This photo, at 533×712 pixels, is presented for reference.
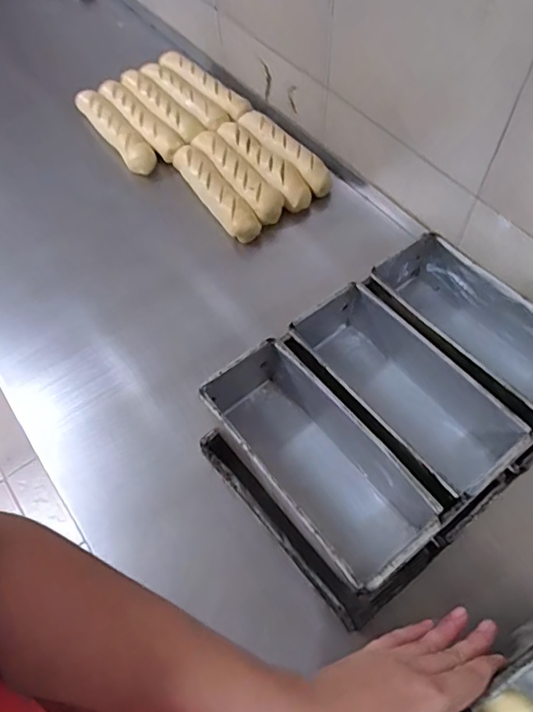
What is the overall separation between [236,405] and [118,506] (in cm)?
20.1

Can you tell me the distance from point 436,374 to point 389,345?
0.062 m

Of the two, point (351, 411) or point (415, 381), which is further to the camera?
point (415, 381)

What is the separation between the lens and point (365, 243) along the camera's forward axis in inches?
31.68

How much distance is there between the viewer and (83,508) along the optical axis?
0.643 meters

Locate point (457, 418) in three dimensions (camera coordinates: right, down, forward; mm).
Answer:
(203, 66, 562)

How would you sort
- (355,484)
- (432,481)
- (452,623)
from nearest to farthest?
(452,623) → (432,481) → (355,484)

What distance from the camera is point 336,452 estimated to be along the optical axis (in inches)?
21.68

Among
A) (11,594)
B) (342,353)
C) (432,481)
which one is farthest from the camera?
(342,353)

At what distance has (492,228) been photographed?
2.219 feet

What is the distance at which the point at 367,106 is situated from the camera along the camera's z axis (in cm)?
78.7

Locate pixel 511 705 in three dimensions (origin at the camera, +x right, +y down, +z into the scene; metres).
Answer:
(0.179, 0.256, 0.387)

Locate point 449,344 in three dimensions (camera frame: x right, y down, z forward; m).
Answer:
(0.190, -0.011, 0.551)

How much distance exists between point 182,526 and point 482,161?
22.53 inches

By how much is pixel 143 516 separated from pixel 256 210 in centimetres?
46.4

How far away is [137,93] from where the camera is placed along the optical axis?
0.967m

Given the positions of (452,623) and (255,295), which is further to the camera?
(255,295)

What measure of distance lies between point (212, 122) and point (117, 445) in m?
0.610

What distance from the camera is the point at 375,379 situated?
60.3 centimetres

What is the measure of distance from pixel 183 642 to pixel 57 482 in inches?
15.49

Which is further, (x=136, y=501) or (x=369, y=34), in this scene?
(x=369, y=34)

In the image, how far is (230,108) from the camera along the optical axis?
3.131 ft

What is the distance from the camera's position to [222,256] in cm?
79.2
